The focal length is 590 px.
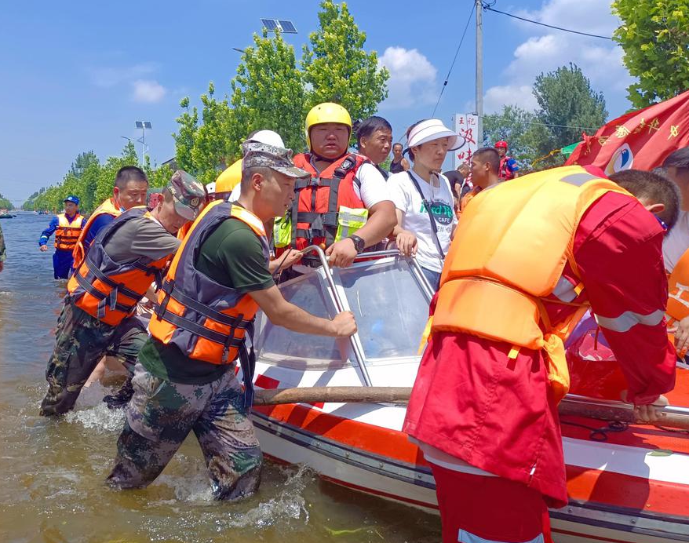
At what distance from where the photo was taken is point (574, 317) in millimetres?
2071

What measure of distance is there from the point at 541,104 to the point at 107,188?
44.8 meters

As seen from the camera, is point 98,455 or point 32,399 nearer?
point 98,455

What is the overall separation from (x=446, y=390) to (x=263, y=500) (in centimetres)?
184

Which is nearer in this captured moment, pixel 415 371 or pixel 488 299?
pixel 488 299

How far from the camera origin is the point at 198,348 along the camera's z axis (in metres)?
2.92

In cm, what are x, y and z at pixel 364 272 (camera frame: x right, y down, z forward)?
(13, 1, 372)

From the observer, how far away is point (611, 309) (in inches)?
74.9

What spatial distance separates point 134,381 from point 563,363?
2.14 meters

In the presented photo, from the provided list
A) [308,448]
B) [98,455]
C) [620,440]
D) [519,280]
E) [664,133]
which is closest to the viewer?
[519,280]

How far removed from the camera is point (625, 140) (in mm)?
6786

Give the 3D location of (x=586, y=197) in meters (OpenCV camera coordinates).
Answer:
(0.77, -0.24, 1.89)

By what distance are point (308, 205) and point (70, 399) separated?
2.33 metres

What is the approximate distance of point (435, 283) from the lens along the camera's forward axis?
397 cm

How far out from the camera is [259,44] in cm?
2063

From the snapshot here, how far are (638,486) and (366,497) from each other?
1.55 m

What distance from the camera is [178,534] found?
9.95ft

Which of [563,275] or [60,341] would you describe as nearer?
[563,275]

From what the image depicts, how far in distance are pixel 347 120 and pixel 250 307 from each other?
184 cm

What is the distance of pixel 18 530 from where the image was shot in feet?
10.2

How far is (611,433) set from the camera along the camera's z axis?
265cm

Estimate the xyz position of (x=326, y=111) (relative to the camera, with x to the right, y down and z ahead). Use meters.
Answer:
(-0.13, -1.13, 4.21)

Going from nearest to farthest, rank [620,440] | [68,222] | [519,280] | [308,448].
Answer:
[519,280], [620,440], [308,448], [68,222]
